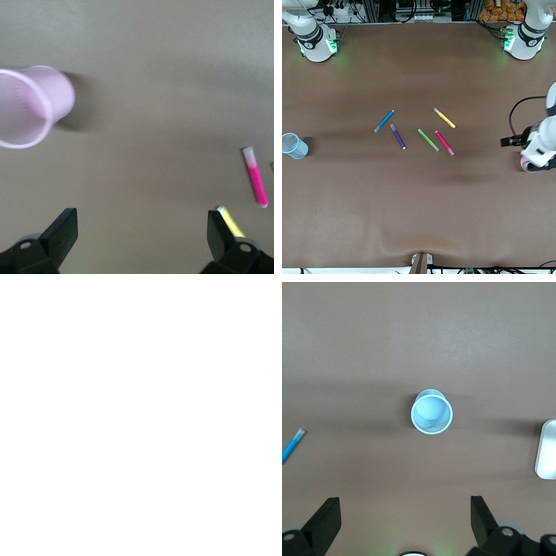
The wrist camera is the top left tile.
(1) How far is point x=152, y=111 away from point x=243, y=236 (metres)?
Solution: About 0.326 m
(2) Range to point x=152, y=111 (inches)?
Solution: About 13.5 in
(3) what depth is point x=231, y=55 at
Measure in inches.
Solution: About 12.0 in
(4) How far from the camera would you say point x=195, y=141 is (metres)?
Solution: About 0.359 m
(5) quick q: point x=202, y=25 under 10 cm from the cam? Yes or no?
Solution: No
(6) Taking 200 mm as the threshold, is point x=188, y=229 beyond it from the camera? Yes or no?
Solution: Yes
